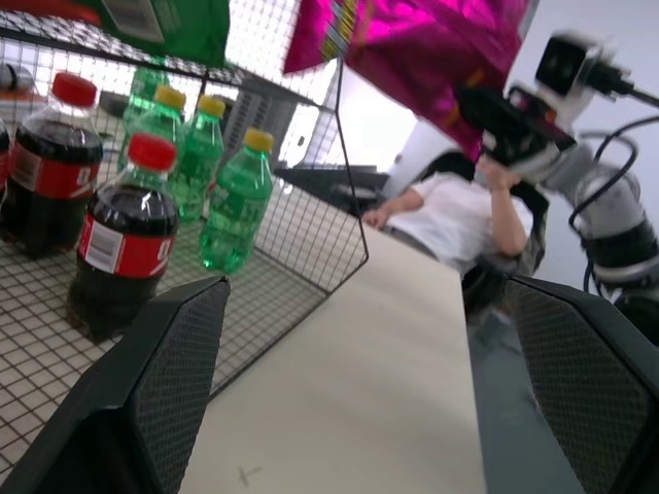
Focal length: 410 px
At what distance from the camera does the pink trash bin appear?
I can't tell, because I don't see any pink trash bin.
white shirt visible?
yes
